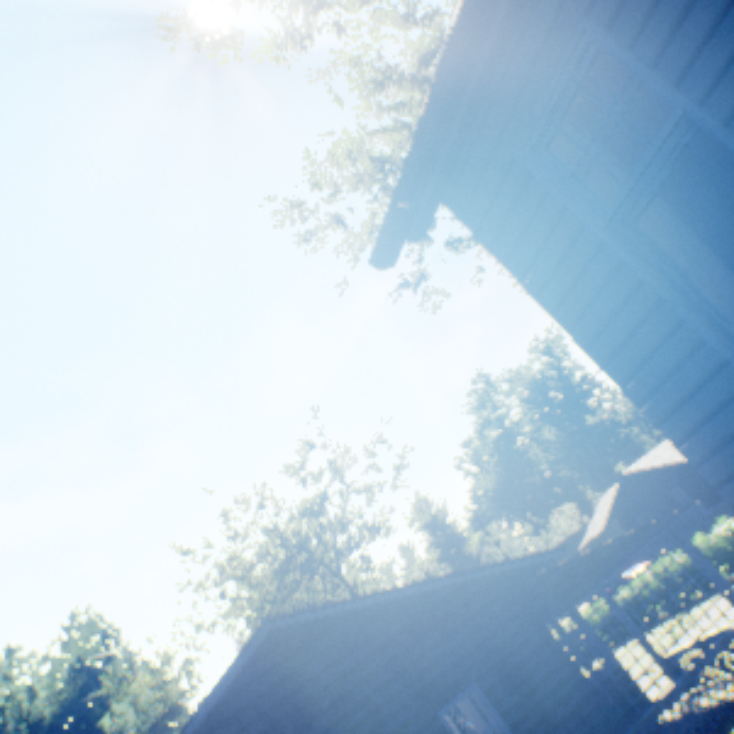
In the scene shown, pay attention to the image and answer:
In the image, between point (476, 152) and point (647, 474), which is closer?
point (476, 152)

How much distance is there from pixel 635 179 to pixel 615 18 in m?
0.89

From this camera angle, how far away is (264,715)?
1471 cm

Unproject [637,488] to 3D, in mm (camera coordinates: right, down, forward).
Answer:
(20654, 9132, 61605)

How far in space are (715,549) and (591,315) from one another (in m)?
29.9

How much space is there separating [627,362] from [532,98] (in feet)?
5.89

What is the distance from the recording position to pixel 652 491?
60509 millimetres

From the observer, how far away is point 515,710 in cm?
1588

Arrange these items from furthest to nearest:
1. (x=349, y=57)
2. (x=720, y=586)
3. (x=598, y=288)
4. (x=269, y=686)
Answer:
1. (x=349, y=57)
2. (x=720, y=586)
3. (x=269, y=686)
4. (x=598, y=288)

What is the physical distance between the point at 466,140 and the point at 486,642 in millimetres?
13302

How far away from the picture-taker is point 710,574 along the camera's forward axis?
18.7m

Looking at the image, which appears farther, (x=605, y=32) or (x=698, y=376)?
(x=698, y=376)

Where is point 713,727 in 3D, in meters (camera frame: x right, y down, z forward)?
(7.04, 7.31, 16.75)

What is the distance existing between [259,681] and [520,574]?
6080 mm

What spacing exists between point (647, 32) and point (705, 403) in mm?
2180

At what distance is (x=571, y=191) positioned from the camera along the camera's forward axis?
4.91 metres

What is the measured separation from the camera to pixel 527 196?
522 cm

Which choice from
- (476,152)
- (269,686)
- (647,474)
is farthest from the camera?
(647,474)

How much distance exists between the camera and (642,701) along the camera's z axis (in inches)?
677

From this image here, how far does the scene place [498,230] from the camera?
557 centimetres

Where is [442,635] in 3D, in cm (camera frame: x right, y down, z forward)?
(150, 541, 1634)

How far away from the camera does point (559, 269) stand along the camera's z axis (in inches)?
208

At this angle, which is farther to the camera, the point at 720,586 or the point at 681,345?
the point at 720,586
